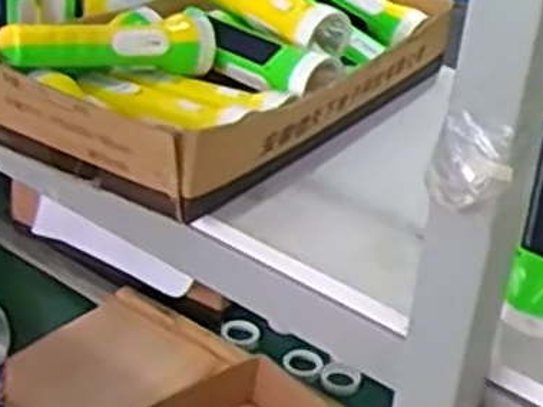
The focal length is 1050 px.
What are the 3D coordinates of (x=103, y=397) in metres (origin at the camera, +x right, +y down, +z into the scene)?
(-0.229, 0.266, 1.479)

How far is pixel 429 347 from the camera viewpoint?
607 mm

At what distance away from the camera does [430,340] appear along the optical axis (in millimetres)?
605

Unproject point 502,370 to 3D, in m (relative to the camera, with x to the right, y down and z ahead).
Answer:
(0.139, 0.100, 0.631)

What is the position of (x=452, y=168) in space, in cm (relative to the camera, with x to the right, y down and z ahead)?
(9.4, -1.8, 54.2)

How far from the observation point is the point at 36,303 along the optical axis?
5.567 ft

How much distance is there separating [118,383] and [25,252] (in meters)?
0.357

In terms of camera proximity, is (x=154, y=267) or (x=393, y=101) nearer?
(x=393, y=101)

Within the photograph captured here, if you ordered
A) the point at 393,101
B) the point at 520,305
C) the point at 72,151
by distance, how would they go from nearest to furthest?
the point at 520,305, the point at 72,151, the point at 393,101

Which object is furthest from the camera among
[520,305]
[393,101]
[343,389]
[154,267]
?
[154,267]

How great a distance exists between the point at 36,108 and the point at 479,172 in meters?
0.368

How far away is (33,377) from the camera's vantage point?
1.495 metres

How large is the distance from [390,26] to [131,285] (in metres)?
0.766

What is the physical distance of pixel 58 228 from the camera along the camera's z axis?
5.691 feet

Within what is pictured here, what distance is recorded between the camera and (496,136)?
1.719ft

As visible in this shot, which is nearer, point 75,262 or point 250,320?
point 250,320

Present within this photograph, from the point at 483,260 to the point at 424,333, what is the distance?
0.070 m

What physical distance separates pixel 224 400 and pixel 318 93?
64.0cm

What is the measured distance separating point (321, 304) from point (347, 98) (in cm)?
19.5

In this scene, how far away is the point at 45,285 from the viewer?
5.618ft

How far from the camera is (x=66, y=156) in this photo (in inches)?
30.25

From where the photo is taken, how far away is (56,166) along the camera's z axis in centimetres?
78.6

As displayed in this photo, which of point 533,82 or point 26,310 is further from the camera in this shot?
point 26,310
